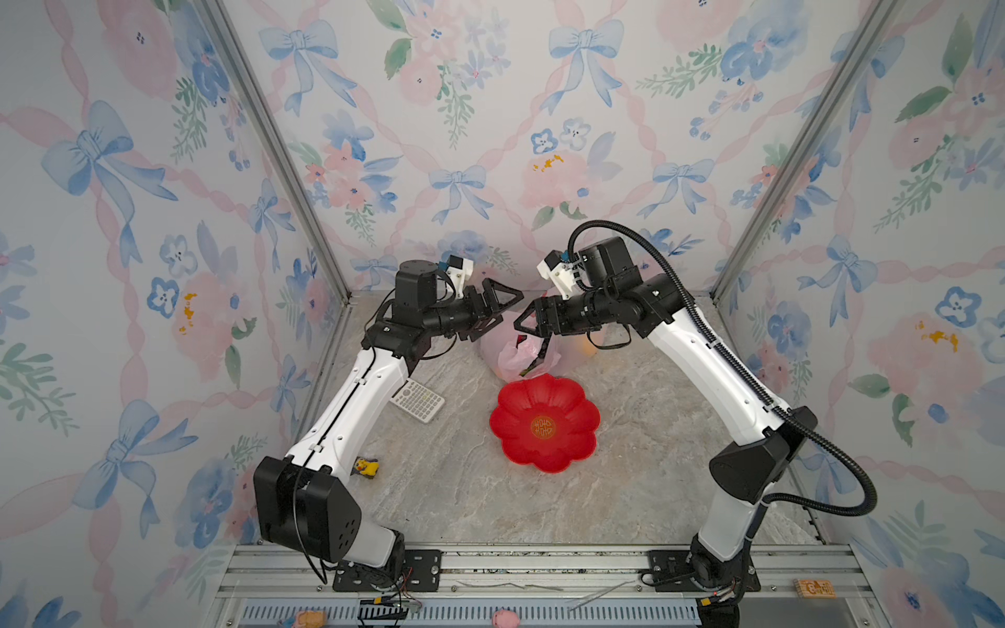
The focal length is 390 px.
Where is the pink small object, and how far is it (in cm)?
(503, 617), 69.1 cm
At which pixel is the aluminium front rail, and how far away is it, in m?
(811, 584), 0.734 m
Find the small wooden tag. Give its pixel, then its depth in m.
(810, 588), 0.732 m
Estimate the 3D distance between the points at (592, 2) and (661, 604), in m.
1.134
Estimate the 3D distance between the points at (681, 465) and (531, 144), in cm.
83.3
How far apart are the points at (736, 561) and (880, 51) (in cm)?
97.2
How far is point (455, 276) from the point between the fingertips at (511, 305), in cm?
11.8
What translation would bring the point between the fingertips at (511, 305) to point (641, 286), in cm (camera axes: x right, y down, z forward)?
17.8, -1.2, -20.5
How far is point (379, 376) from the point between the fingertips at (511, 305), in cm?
30.6
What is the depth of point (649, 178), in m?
1.002
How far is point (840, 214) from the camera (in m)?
0.835
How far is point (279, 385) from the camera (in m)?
0.932
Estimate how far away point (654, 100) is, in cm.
86.0
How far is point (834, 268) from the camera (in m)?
0.844
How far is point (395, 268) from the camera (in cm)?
121.9
